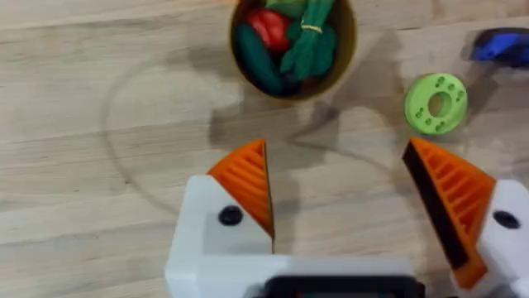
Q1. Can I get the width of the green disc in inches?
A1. 3.5

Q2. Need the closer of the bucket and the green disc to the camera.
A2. bucket

